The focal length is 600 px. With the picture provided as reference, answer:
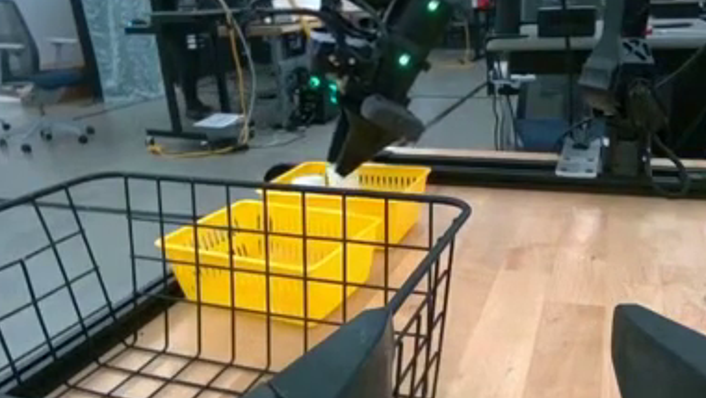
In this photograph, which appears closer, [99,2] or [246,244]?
[246,244]

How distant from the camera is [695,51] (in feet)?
3.335

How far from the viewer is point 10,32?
4.816 metres

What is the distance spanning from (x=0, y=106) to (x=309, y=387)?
216.60 inches

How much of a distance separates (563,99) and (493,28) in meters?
0.206

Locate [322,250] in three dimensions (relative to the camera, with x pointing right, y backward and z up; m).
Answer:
(-0.025, -0.546, -0.046)

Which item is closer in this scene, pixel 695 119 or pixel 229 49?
pixel 695 119

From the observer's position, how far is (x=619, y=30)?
2.137ft

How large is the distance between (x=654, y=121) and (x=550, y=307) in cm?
33.0

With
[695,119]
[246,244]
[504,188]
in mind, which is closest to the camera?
[246,244]

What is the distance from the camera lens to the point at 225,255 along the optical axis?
0.508 m

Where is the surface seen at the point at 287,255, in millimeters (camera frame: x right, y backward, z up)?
(-54, -529, -49)

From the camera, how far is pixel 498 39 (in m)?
1.162

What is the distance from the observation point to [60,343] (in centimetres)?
45.5

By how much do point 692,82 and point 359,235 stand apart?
81.3cm

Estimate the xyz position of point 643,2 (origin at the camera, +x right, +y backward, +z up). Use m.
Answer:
(0.327, -0.640, 0.222)

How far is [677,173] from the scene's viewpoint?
70.7cm

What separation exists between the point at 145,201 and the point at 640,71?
3.137m

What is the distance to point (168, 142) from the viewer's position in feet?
14.161

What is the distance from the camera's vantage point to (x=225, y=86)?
450.5 cm

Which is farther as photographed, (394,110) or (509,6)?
(509,6)

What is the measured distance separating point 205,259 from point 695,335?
46.2cm

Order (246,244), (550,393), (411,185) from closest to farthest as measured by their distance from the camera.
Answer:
1. (550,393)
2. (246,244)
3. (411,185)
